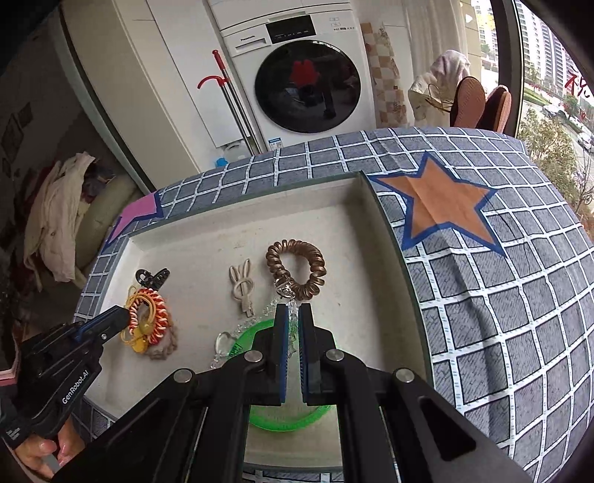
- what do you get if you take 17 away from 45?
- 45 minus 17 is 28.
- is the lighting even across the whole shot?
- no, the left side is quite dark while the window on the right is bright.
- Find the depth of the spot at pixel column 230, row 98. Use a full sentence.
- The range from the camera to the spot at pixel column 230, row 98 is 72.5 cm.
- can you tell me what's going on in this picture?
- a black gripper is reaching over a shallow tray of hair ties and small accessories on a table with a checked cloth, with a washing machine in the background.
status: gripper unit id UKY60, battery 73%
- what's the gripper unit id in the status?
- UKY60
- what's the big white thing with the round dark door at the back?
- a front-loading washing machine
